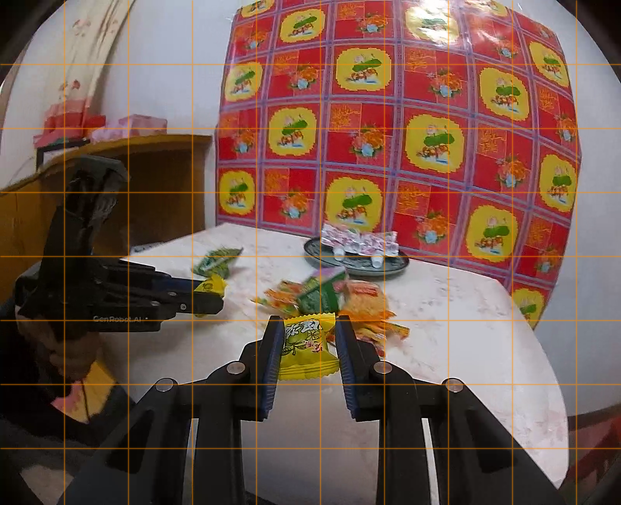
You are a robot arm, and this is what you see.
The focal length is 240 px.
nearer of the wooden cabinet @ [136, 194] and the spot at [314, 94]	the spot at [314, 94]
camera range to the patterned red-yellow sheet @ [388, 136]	15 inches
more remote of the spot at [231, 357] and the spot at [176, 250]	the spot at [176, 250]
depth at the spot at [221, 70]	18 inches
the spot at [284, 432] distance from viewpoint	5 inches
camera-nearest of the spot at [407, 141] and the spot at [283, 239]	the spot at [407, 141]
